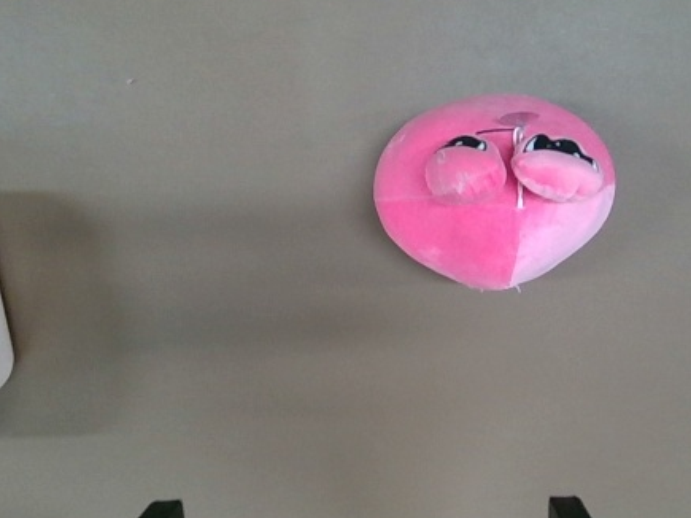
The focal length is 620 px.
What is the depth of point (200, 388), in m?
0.631
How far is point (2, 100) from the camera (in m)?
0.562
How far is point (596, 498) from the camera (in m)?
0.643
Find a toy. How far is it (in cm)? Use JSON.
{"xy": [494, 186], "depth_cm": 37.6}
